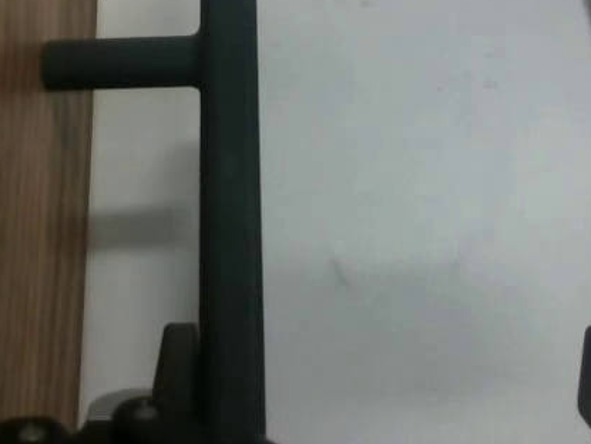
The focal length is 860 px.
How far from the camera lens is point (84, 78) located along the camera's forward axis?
0.201 m

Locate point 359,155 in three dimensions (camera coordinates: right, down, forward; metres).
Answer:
(0.021, -0.021, 0.277)

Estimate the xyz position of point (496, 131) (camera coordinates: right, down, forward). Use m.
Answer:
(0.063, -0.029, 0.277)

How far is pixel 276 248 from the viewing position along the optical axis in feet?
0.883

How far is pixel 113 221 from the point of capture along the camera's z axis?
276mm

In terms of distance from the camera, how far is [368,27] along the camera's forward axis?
29.1 centimetres

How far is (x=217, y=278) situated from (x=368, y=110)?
0.121m

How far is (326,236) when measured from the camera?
0.884 feet

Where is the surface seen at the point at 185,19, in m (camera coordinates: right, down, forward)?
(-0.038, -0.071, 0.296)

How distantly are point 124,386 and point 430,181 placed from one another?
0.114 metres

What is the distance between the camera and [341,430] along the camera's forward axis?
0.828ft

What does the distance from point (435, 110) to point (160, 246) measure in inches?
3.89

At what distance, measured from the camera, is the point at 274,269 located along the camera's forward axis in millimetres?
267

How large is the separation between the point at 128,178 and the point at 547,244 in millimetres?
133

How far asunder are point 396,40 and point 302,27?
0.105 feet

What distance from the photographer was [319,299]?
26.4 cm

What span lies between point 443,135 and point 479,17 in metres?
0.045

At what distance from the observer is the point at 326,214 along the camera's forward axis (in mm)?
272
